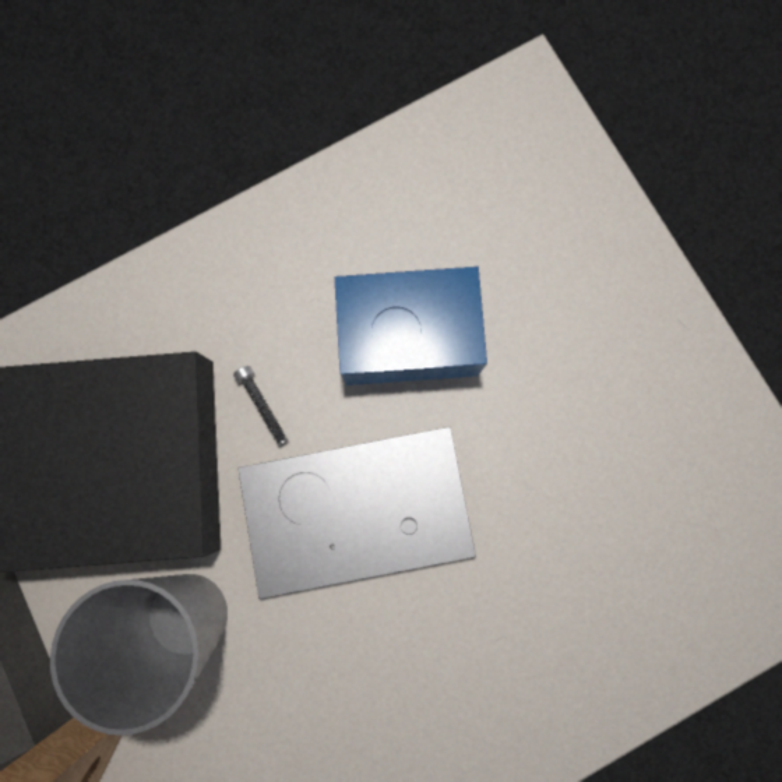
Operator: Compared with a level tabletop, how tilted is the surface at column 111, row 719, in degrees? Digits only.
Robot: 83
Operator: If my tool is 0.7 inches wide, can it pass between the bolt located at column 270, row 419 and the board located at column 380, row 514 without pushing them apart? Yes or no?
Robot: No.
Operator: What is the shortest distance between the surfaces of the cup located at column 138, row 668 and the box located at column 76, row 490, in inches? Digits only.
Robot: 0.4
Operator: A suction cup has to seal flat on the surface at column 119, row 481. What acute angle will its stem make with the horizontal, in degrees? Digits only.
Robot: 90
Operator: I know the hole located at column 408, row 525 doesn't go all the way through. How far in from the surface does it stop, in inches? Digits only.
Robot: 0.3
